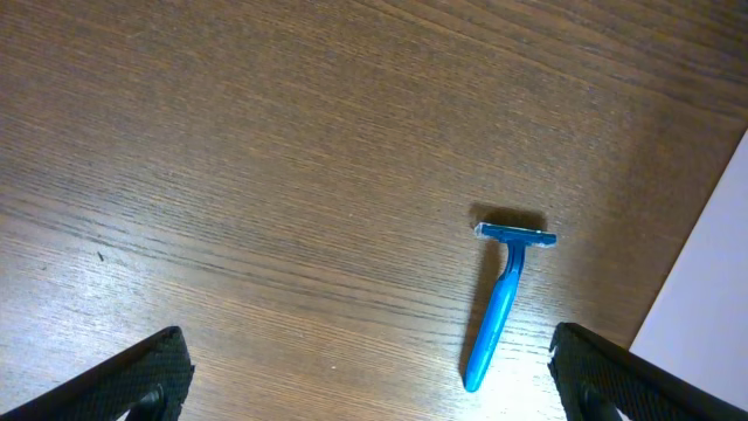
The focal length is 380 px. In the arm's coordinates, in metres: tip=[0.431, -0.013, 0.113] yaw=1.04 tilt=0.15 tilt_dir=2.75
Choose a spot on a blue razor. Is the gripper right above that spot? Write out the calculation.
Blue razor: pixel (518, 237)
Going straight down, the gripper lands at: (378, 207)
Error right in the image ≈ 0.076 m
Error up in the image ≈ -0.012 m
Image right, in the arm's axes = (cos(yaw), sin(yaw)) = (cos(1.04), sin(1.04)) = (0.506, 0.862)
Image up, in the arm's axes = (-sin(yaw), cos(yaw)) = (-0.862, 0.506)
Move = error right * image right + error up * image up = 0.076 * (0.506, 0.862) + (-0.012) * (-0.862, 0.506) = (0.049, 0.059) m
Goal = tip + move = (0.431, -0.013) + (0.049, 0.059) = (0.480, 0.046) m
Distance to move = sqrt(0.049^2 + 0.059^2) = 0.077 m
Lined up (within 0.02 m)? 0.077 >= 0.02, so no
